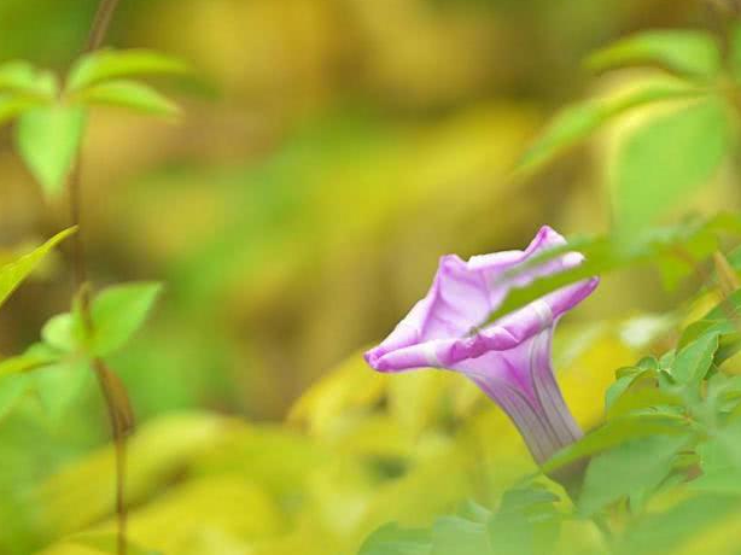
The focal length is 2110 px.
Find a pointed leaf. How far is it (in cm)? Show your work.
Location: (661, 52)
Endpoints: (587, 57), (719, 52)
Size in pixels = sqrt((719 - 587)^2 + (57 - 52)^2) = 132 px
Physical size: about 3.0 cm
Distance from the camera = focal length * physical size / size in pixels = 2110 * 3.0 / 132 = 48.0 cm
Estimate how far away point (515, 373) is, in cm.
61.3
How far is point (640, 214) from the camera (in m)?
0.44
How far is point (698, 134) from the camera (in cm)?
45.9
